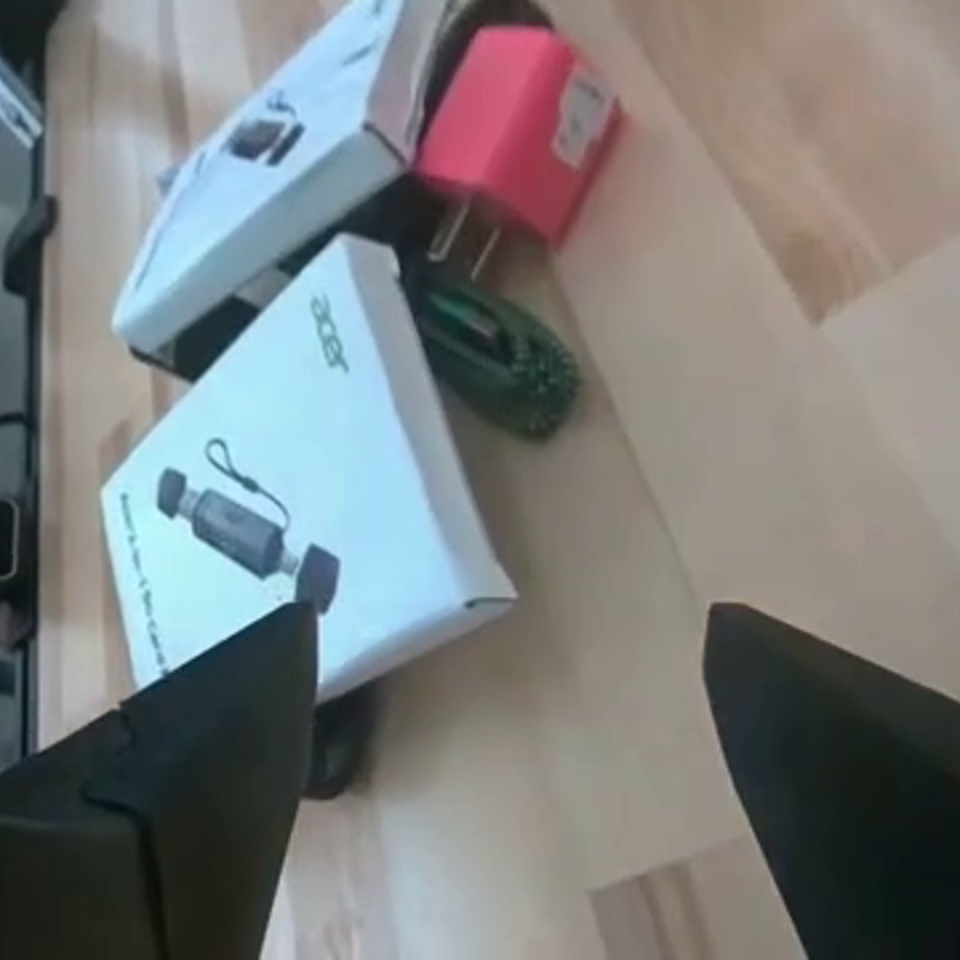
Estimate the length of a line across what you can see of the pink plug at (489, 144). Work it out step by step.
Physical span ≈ 4.1 cm
Edges: (435, 117), (585, 192)
Span in pixels = √((585 - 435)² + (192 - 117)²) = 168 px
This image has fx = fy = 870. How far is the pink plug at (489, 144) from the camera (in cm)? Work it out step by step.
Depth = focal length × physical span / span in pixels = 870 × 4.1 / 168 = 21.2 cm
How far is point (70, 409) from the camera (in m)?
0.409
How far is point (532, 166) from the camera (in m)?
0.202
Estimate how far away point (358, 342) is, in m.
0.175
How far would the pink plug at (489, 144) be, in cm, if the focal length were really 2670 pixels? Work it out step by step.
Depth = focal length × physical span / span in pixels = 2670 × 4.1 / 168 = 65.2 cm
